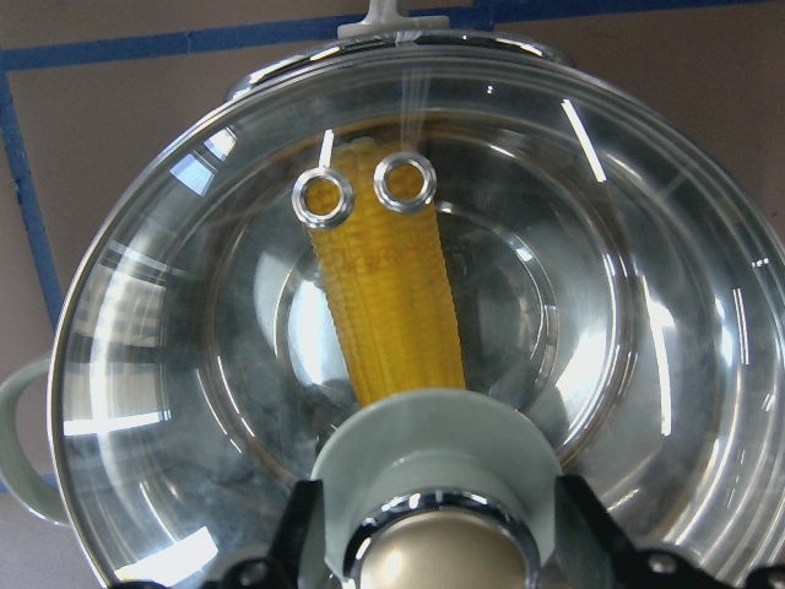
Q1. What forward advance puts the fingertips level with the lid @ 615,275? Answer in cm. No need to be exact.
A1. ~8 centimeters

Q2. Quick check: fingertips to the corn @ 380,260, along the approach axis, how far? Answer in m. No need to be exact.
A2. ~0.05 meters

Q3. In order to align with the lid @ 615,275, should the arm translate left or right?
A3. right

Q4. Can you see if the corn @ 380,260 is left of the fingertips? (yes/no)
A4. yes

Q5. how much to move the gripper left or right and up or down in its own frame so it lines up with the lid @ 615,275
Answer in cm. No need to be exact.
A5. 8 centimeters right; 6 centimeters up

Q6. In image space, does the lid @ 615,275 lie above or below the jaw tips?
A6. above

